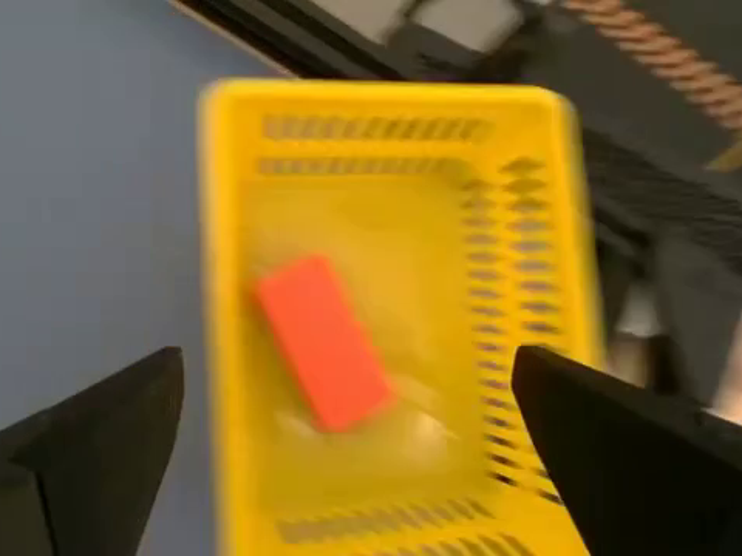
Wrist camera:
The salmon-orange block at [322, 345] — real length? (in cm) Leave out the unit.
5.7
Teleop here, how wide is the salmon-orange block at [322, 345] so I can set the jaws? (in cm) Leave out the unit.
2.8
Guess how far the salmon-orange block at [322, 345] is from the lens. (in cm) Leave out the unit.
16.4
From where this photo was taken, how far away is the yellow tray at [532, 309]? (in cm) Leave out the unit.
17.6
